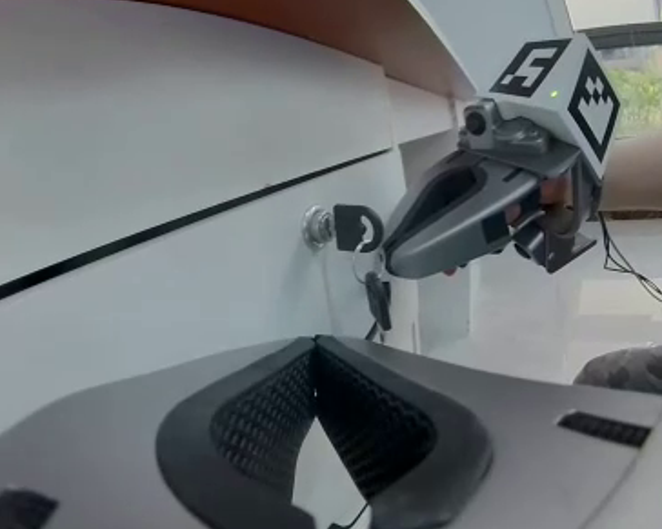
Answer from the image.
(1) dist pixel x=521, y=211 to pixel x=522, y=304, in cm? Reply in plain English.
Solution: Roughly 100.5 centimetres.
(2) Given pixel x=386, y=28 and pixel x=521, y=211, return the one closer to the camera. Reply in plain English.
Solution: Pixel x=386, y=28, I think.
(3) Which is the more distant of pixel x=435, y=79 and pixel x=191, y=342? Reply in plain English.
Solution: The farther one is pixel x=435, y=79.
